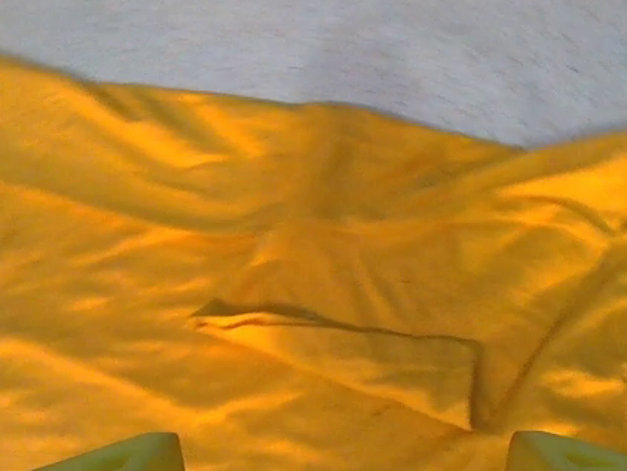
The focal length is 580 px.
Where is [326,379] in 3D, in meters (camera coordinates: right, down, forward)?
(0.007, 0.081, 0.327)

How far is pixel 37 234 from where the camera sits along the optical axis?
1.383ft

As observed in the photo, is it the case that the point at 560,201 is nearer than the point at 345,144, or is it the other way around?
the point at 560,201

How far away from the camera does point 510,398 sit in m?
0.296

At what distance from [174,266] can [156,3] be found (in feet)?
0.845

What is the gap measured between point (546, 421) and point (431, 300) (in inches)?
3.45

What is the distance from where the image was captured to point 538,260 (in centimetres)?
32.5

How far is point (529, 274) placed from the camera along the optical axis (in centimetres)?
32.3

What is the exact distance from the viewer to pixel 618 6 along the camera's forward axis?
1.305 feet

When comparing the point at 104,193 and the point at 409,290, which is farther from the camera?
the point at 104,193

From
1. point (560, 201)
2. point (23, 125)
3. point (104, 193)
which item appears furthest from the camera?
point (23, 125)

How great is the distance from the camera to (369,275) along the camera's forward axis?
1.136 feet

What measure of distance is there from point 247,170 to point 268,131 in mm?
31

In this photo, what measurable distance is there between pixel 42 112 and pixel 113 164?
92 mm

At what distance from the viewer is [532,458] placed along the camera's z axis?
0.079 metres

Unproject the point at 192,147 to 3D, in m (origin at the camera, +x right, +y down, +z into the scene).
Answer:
(-0.086, -0.062, 0.419)

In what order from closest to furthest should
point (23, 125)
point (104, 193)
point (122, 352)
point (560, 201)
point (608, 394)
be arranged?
point (608, 394)
point (560, 201)
point (122, 352)
point (104, 193)
point (23, 125)

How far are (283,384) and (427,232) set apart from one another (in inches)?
4.85

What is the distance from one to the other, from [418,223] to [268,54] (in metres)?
0.193

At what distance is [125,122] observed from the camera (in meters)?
0.440

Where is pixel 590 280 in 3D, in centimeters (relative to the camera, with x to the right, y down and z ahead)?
(15.4, 2.5, 31.6)

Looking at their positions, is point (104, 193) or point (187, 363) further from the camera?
point (104, 193)

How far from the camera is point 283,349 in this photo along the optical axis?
0.332 meters
